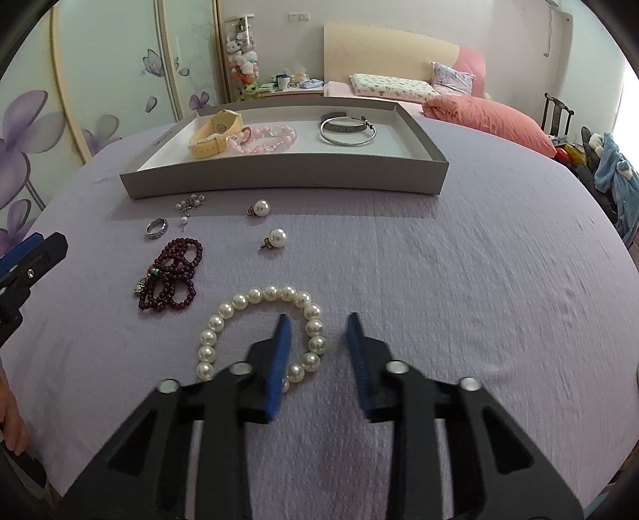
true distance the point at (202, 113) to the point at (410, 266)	389 mm
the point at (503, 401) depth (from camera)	92 mm
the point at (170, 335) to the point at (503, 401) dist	197 mm
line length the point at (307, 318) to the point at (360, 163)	126 mm
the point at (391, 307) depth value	135 mm
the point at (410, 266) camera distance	153 mm
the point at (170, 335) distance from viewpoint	123 mm
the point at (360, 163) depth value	183 mm
